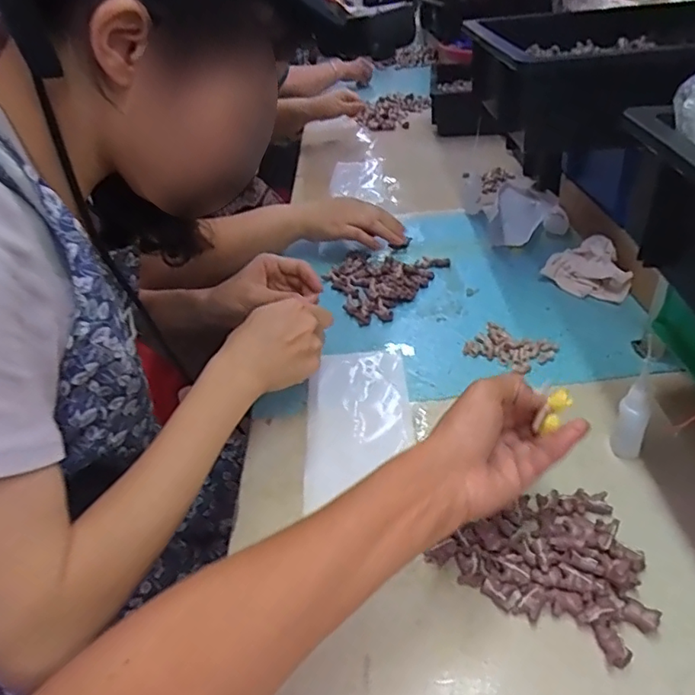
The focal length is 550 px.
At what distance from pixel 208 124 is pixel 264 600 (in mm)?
309

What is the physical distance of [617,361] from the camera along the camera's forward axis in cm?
56.4

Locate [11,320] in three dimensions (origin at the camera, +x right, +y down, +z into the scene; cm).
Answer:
(-18.6, -1.5, 30.7)

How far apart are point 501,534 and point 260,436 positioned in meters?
0.23

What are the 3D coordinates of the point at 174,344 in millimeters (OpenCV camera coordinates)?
(-186, -3, 597)

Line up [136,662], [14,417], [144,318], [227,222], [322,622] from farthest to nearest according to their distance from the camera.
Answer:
[227,222] > [144,318] > [14,417] > [322,622] > [136,662]

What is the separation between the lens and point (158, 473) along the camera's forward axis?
39.7 centimetres

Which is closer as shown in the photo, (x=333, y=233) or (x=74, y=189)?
(x=74, y=189)

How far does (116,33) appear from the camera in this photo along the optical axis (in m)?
0.33

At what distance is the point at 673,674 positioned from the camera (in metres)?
0.33

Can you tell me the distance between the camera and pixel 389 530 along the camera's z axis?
0.31 meters

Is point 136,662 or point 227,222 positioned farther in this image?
point 227,222

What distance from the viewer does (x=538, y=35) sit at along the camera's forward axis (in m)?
0.70

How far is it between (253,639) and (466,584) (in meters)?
0.18

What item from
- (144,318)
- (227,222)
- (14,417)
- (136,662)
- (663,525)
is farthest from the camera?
(227,222)

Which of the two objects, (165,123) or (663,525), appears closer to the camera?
(165,123)

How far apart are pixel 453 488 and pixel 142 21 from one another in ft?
1.09

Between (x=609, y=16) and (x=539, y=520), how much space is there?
624 millimetres

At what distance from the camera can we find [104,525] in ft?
1.19

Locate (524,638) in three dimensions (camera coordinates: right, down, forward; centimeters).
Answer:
(11.4, 18.8, 35.8)

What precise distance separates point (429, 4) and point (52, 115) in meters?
1.56

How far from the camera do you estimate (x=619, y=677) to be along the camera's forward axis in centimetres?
33.3

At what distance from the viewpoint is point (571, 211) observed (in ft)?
2.69
